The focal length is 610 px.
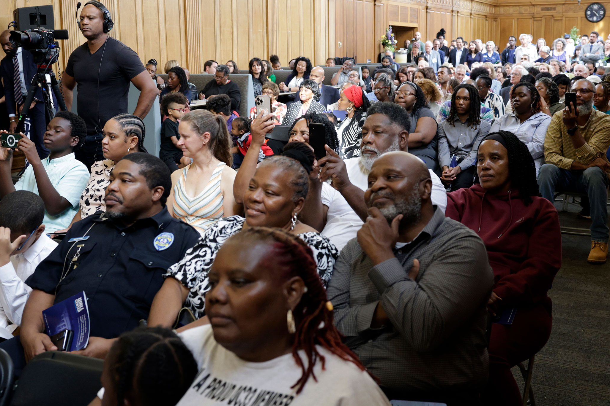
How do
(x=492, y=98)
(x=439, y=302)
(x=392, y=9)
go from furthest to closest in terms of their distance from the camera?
(x=392, y=9)
(x=492, y=98)
(x=439, y=302)

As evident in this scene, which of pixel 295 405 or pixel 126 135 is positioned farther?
pixel 126 135

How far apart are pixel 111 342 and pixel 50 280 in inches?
15.0

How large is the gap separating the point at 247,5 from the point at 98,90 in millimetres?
7603

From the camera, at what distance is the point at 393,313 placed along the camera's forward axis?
160cm

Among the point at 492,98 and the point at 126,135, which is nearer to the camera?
the point at 126,135

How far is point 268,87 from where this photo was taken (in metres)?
6.87

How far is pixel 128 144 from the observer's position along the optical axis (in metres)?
3.17

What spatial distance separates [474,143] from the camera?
4.53 meters

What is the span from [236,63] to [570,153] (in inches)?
290

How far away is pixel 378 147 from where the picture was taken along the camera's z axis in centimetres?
315

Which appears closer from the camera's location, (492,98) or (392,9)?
(492,98)

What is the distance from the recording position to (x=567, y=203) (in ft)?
19.6

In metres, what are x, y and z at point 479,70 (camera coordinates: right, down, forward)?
(2.05, -1.56, 7.12)

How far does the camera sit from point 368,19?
14.6 metres

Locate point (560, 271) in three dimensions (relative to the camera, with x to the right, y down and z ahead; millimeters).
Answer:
(1755, 470, 4189)

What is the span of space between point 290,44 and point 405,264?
10.8 metres

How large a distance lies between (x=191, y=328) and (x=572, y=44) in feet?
50.6

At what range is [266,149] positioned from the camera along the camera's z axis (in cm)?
436

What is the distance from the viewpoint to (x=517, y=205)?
244 centimetres

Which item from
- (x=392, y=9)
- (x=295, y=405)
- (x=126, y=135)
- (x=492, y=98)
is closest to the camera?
(x=295, y=405)

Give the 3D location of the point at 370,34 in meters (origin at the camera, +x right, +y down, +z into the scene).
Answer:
(1.59, -4.10, 14.75)

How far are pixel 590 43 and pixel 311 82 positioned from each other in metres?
11.3
